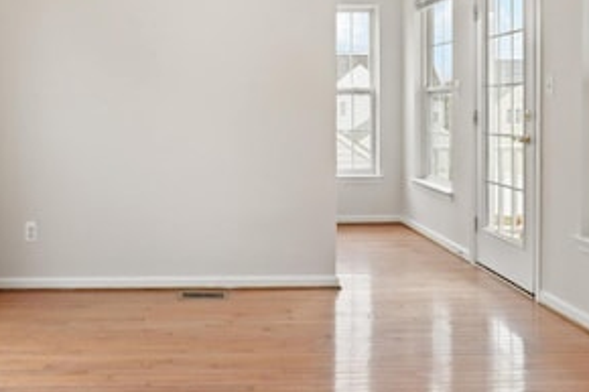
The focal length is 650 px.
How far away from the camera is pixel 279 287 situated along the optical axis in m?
4.30

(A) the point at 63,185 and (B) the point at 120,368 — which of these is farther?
(A) the point at 63,185

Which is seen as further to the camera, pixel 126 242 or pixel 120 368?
pixel 126 242

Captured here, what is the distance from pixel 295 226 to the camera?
14.1ft

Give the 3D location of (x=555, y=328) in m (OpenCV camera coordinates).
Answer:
(1.34, 0.67, 3.76)

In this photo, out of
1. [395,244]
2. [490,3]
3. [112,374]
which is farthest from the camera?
[395,244]

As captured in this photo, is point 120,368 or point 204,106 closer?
point 120,368

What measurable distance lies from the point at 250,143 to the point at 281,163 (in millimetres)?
235

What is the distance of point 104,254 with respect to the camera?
413cm

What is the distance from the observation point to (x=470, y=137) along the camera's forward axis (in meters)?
5.09

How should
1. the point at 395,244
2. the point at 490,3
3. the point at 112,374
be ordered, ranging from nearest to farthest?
the point at 112,374, the point at 490,3, the point at 395,244

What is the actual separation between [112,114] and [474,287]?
258 cm

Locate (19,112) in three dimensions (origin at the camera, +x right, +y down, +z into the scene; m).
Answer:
(-1.74, -0.52, 3.92)

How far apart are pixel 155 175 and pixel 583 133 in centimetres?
245

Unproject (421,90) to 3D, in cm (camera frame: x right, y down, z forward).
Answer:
(117, -101, 627)

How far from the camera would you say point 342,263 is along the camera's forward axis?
505cm

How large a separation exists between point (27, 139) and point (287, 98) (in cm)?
168

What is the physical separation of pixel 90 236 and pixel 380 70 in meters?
3.56

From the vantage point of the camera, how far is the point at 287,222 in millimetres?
4279

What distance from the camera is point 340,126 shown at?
659 centimetres

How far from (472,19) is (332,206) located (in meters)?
1.86

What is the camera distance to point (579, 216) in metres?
3.77

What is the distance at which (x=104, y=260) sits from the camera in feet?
13.6
